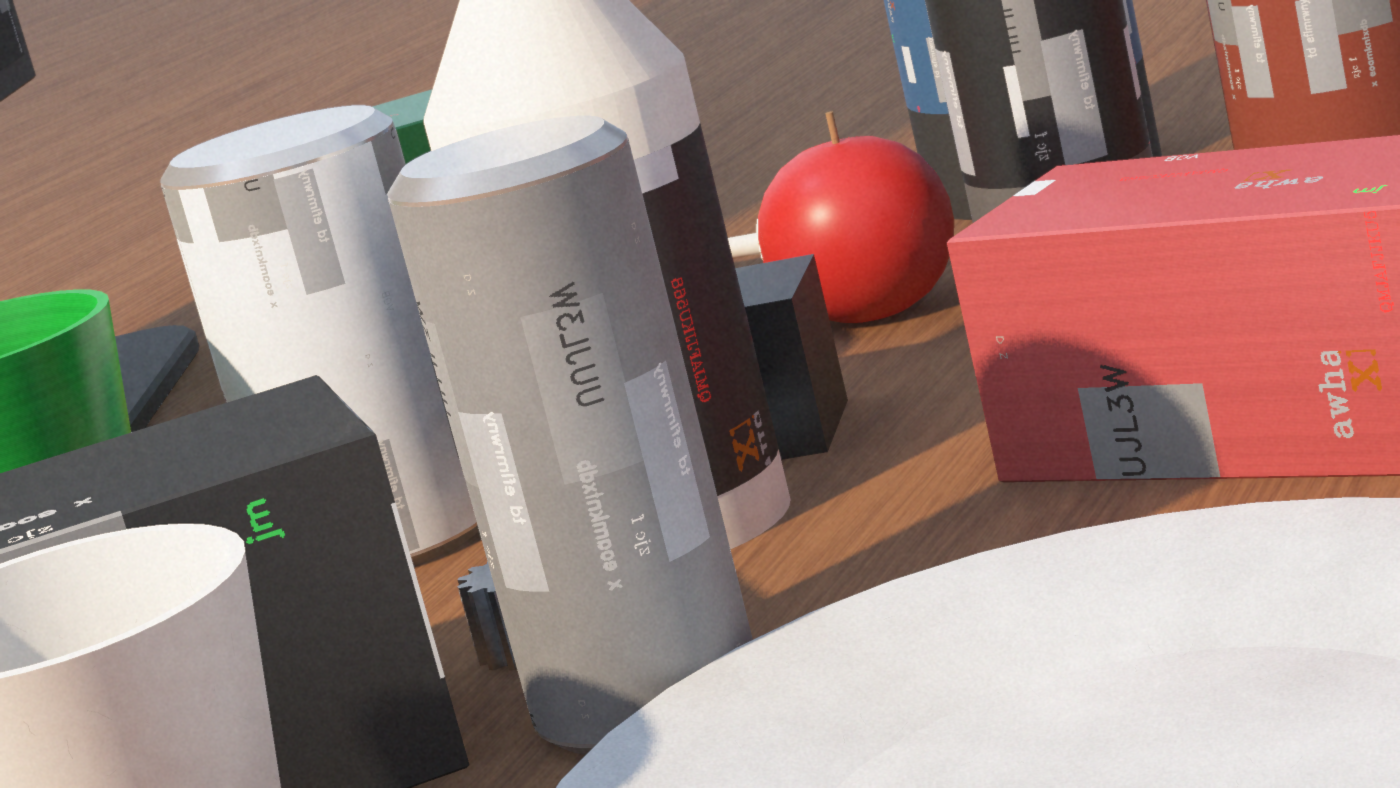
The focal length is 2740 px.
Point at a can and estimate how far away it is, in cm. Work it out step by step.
Location: (571, 417)
Opposite edges: (497, 130), (653, 698)
Span in the image = sqrt((653 - 497)^2 + (698 - 130)^2) = 589 px
Actual span ≈ 12.8 cm
Depth = focal length * actual span / span in the image = 2740 * 12.8 / 589 = 59.5 cm
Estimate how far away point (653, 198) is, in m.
0.691
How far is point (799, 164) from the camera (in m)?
0.880
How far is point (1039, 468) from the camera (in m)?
0.707
